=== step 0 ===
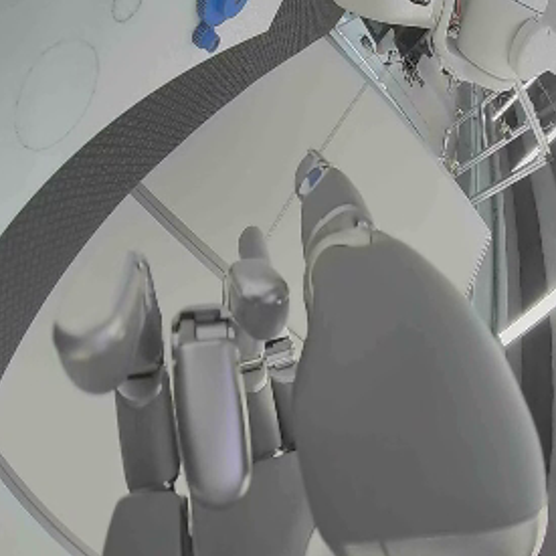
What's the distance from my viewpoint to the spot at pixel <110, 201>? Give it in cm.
About 32.3cm.
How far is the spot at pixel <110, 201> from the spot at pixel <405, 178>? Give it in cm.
About 125.6cm.
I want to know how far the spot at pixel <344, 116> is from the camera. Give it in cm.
About 117.1cm.
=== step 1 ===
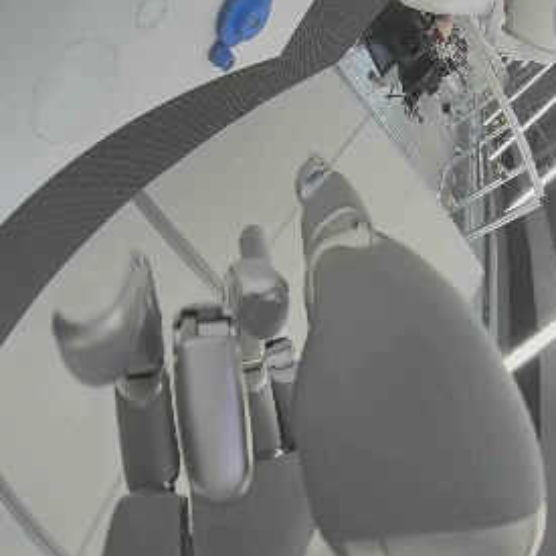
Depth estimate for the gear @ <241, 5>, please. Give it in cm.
About 20.3cm.
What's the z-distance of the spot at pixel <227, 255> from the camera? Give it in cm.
About 100.6cm.
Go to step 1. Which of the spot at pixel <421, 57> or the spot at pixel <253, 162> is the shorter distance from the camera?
The spot at pixel <253, 162>.
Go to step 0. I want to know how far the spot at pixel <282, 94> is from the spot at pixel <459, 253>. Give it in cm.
About 112.8cm.
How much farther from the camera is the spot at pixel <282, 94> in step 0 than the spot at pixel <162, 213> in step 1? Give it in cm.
19.1cm.
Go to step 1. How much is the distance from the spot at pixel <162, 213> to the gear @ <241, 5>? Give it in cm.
About 80.2cm.
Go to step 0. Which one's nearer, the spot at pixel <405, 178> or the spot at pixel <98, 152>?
The spot at pixel <98, 152>.
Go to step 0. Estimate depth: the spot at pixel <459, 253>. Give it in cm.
About 126.4cm.
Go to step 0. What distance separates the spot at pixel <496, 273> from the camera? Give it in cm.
About 218.1cm.
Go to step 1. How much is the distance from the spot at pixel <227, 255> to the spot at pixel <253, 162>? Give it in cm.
About 33.9cm.
